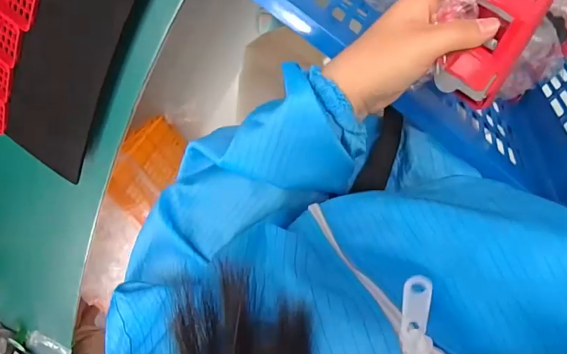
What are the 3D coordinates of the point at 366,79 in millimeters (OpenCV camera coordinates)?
(52, -63, 263)

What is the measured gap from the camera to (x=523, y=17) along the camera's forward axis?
221 mm

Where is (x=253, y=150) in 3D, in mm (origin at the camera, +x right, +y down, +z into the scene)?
(-20, -17, 276)

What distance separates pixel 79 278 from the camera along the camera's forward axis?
81.3cm

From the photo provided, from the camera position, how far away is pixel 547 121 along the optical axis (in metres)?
0.488

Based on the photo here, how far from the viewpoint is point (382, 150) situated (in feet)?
1.211

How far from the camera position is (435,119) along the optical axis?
38.6 cm

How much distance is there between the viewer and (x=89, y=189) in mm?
608

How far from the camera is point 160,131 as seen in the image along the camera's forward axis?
4.498 ft

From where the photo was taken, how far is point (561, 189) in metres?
0.399

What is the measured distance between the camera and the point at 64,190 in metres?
0.609
